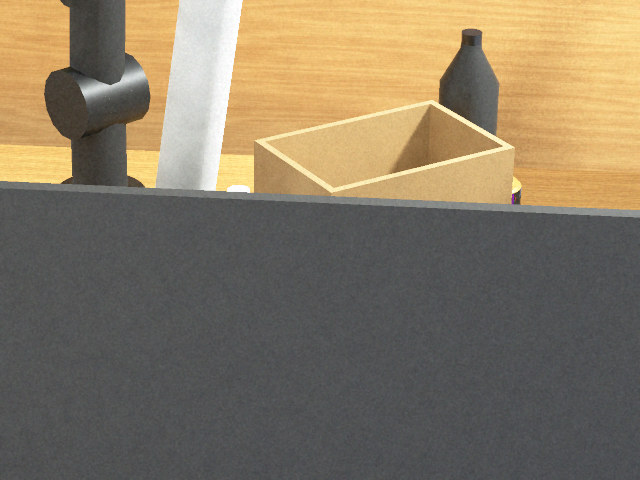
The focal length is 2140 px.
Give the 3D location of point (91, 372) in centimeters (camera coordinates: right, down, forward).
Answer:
(-27.7, 16.1, 258.9)

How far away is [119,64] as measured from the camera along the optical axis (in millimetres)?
3132

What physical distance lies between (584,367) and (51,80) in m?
1.017

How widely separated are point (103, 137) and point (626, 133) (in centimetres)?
90.0

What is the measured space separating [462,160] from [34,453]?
71.3 centimetres

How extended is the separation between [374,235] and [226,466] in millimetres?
369

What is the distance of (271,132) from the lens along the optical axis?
3568 mm

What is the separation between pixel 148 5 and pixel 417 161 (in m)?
0.619

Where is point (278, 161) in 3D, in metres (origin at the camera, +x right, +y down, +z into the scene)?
(-0.057, -0.107, 2.912)

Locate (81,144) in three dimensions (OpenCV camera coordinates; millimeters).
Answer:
(-354, -142, 3177)

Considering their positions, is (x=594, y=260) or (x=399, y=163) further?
(x=399, y=163)

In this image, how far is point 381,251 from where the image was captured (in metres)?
2.490

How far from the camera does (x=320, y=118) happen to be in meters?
3.550

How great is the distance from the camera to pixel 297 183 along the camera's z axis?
113.39 inches

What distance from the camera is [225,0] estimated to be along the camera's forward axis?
8.355 ft

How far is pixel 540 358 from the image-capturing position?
253.7cm

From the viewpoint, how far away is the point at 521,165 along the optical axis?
11.683 feet

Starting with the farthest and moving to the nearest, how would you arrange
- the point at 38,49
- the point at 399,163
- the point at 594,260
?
the point at 38,49, the point at 399,163, the point at 594,260

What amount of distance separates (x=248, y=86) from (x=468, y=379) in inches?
43.52

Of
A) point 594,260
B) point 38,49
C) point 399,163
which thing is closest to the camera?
point 594,260

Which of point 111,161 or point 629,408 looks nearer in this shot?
point 629,408

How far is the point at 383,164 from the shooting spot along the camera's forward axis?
3.087 meters

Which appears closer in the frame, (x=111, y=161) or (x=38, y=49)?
(x=111, y=161)
